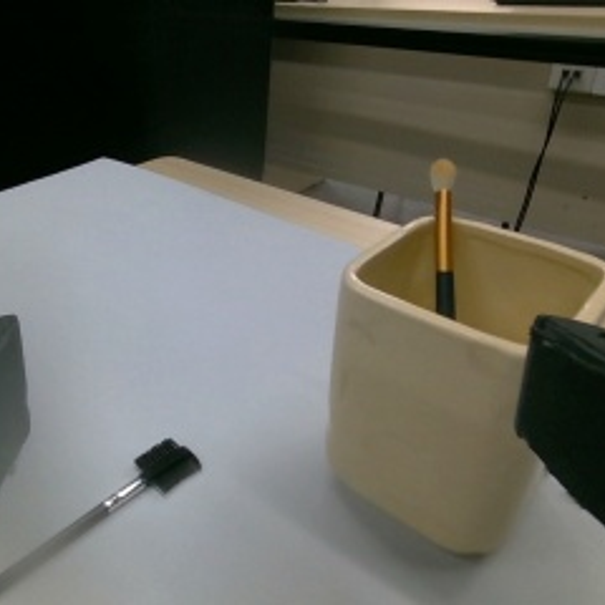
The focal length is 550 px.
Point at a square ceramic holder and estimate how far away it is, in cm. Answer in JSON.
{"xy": [429, 455], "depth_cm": 20.2}
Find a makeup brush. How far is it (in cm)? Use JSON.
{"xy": [442, 172], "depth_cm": 23.4}
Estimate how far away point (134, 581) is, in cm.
22.2
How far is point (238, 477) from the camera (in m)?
0.264
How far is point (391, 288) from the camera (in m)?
0.241
